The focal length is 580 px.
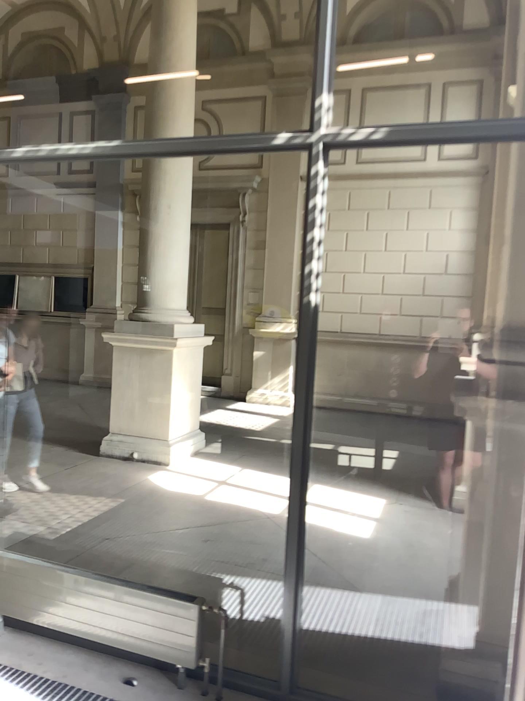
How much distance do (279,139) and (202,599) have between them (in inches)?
94.6

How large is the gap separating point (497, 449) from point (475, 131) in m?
1.27

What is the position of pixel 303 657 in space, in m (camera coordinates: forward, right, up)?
(2.75, 0.20, -1.50)

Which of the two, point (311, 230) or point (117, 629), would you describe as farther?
point (117, 629)

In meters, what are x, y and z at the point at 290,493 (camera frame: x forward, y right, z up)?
(2.37, 0.12, -0.62)

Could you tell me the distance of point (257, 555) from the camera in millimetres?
3836

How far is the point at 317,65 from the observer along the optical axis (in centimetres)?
235

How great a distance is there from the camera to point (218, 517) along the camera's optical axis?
4492 millimetres

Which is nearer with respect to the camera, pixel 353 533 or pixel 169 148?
pixel 169 148

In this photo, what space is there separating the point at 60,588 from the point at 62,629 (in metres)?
0.21

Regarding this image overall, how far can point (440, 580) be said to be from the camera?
143 inches

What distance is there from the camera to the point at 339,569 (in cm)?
370

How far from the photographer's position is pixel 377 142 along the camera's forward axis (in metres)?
2.24

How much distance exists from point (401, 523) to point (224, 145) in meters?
3.29

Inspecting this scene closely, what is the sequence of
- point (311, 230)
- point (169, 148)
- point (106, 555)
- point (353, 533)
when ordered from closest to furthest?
point (311, 230) < point (169, 148) < point (106, 555) < point (353, 533)

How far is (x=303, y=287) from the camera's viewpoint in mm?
2314

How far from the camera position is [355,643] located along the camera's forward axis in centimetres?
287

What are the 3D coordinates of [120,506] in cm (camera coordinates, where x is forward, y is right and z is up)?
(461, -113, -131)

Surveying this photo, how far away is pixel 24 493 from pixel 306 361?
3.44m

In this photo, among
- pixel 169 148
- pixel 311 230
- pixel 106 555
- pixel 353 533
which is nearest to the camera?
pixel 311 230

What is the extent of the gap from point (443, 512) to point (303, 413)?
3.07 meters

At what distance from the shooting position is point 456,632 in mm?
2613
